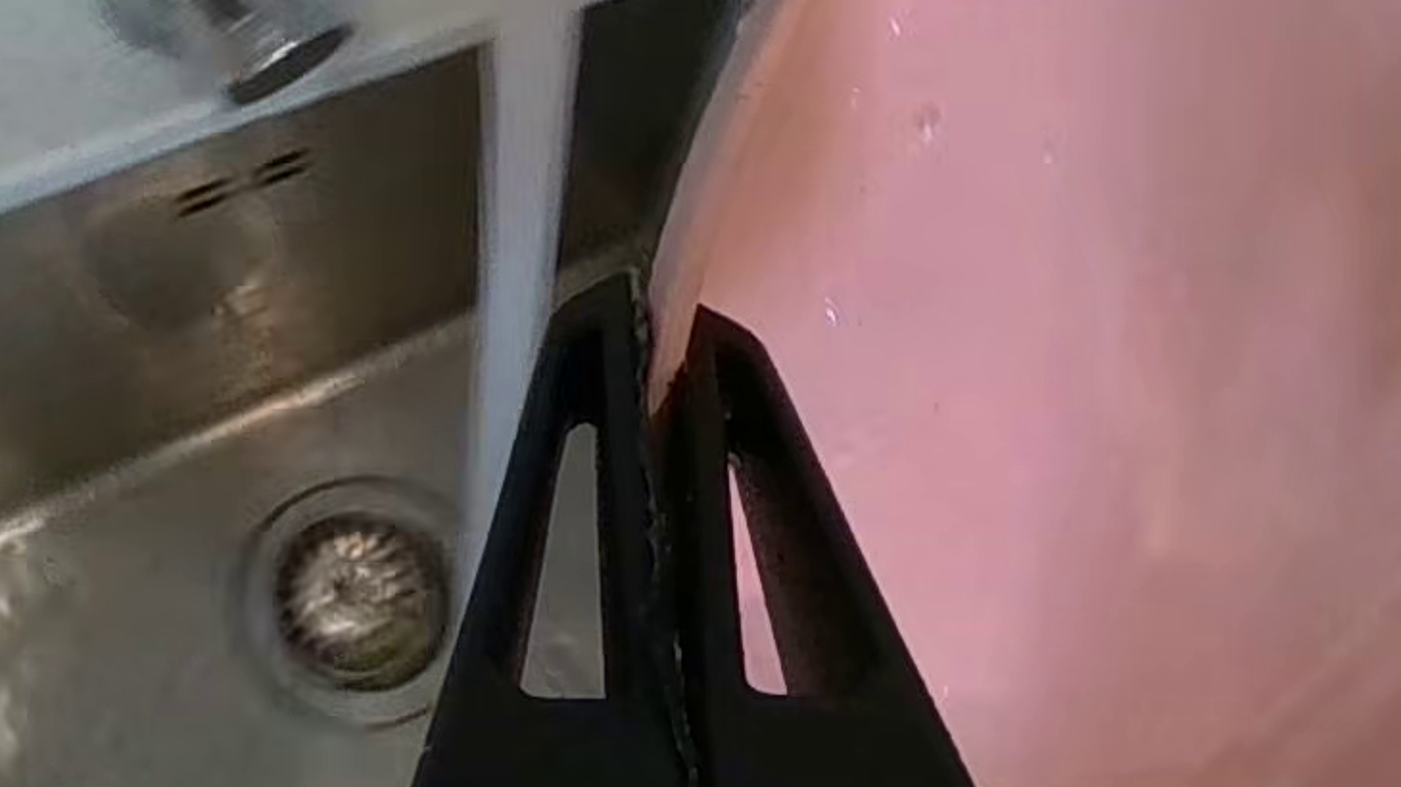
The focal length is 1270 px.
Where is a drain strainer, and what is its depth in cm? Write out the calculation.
Pixel: (342, 599)
Opposite edges: (345, 480), (345, 718)
Apparent span = 718 - 480 = 238 px
Physical span ≈ 11.6 cm
Depth = focal length * physical span / apparent span = 1270 * 11.6 / 238 = 61.9 cm
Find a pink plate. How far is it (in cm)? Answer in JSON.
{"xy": [1213, 212], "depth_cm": 18.5}
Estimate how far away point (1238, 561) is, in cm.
20.3
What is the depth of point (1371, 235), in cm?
19.4
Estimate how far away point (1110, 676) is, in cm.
19.8
